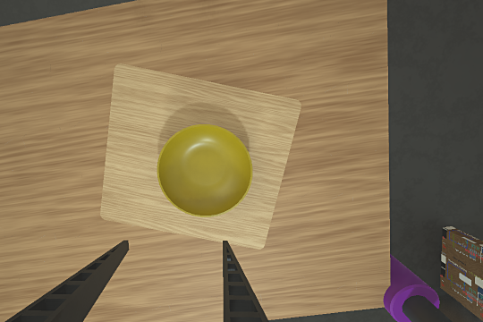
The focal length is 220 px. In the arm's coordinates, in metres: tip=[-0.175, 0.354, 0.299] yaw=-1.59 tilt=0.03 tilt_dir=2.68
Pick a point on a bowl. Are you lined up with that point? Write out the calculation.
Bowl: at (205, 170)
Where the gripper would land: (203, 172)
Gap right in the image ≈ 0.003 m
Gap up in the image ≈ 0.005 m
Image right, in the arm's axes = (cos(yaw), sin(yaw)) = (cos(-1.59), sin(-1.59)) = (-0.019, -1.000)
Image up, in the arm's axes = (-sin(yaw), cos(yaw)) = (1.000, -0.019)
Move = gap right · image right + gap up · image up = 0.003 · (-0.019, -1.000) + 0.005 · (1.000, -0.019) = (0.005, -0.003) m
New position = tip + move = (-0.175, 0.354) + (0.005, -0.003) = (-0.170, 0.351) m
Length of the move = √(0.005² + (-0.003)²) = 0.006 m
Lined up (within 0.02 m)? 0.006 < 0.02, so yes
